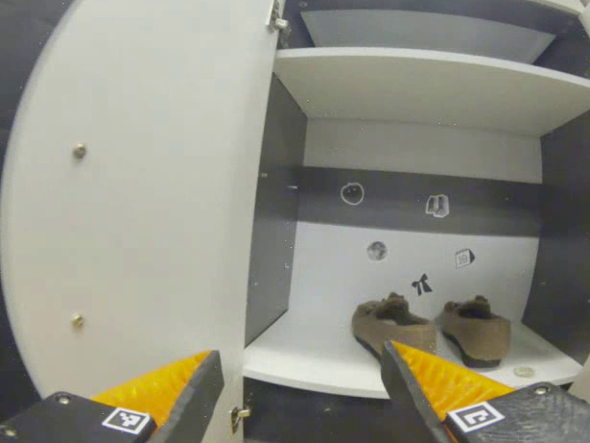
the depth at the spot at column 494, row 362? 32.4 cm
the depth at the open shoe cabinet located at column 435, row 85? 38.2 cm
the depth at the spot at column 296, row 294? 62.7 cm
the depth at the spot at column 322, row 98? 50.0 cm
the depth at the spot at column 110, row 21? 11.3 cm
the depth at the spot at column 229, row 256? 30.6 cm
